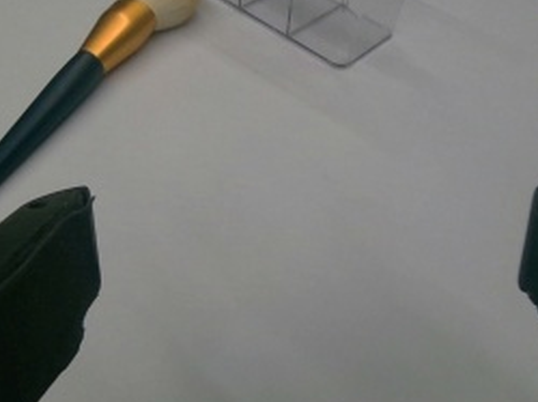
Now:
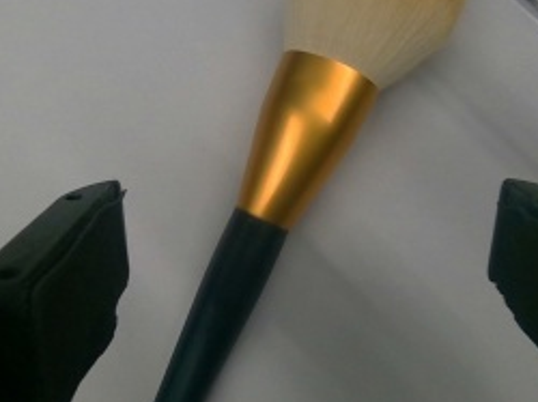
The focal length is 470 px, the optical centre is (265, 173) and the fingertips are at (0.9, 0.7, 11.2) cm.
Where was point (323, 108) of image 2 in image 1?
[135, 12]
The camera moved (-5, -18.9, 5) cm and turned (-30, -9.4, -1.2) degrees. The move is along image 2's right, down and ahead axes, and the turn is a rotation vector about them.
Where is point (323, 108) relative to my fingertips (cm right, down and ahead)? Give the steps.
In image 1: (135, 12)
Lens distortion: small
With the camera's turn undone = (135, 12) rotated by (30, 9.4, 1.2) degrees = (188, -353)
Shift in y = -353 - 108 = -461 px
Pixels from centre = -353 - 173 = -526 px
Depth = (focal length × move down - pixels from centre × move ahead) / shift = (470 × (-18.9) - (-526) × 5) / (-461) = (-8883 - (-2630)) / (-461) = -6253 / (-461) = 13.6 cm
Right of the camera = (x - centre x) × depth / focal length = (323 - 265) × 13.6 / 470 = 1.7 cm
Down from the camera = (y - centre y) × depth / focal length = (108 - 173) × 13.6 / 470 = -1.9 cm
Offset = (right, down, depth) - fingertips = (1.7, -1.9, 13.6) - (0.9, 0.7, 11.2) = (0.8, -2.6, 2.4) cm
Between the fingers? no
